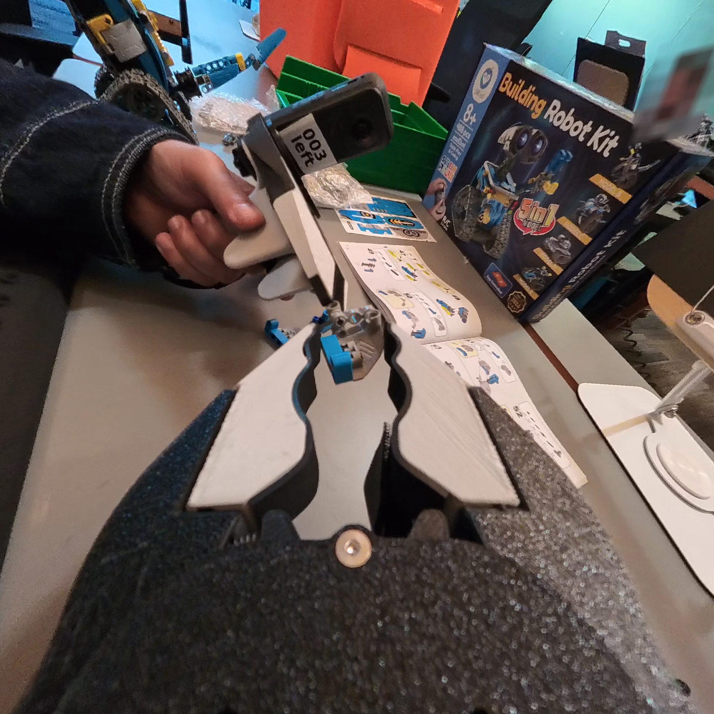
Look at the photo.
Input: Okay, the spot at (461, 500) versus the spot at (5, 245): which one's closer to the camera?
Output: the spot at (461, 500)
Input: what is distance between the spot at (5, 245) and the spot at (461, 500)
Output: 33.3 centimeters
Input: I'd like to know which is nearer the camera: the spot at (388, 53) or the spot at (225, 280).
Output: the spot at (225, 280)
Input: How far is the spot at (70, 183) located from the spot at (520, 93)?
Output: 48.7 centimeters
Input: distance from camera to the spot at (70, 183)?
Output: 18.8 centimeters
